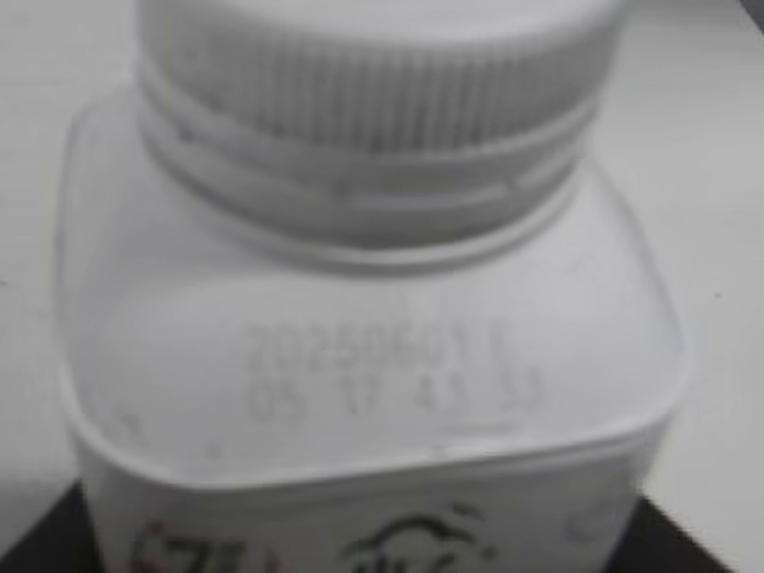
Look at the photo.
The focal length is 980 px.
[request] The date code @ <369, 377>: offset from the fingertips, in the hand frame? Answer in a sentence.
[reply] The fingertips will meet the date code @ <369, 377> after a gripper-frame move of 0.1 cm to the right, 3.9 cm up and 3.5 cm back.
